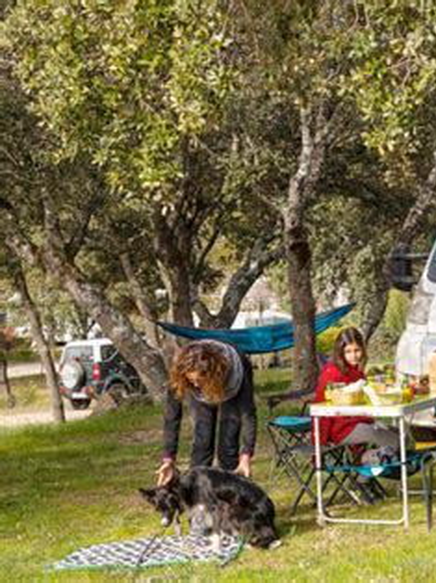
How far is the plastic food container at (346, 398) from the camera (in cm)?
1623.4
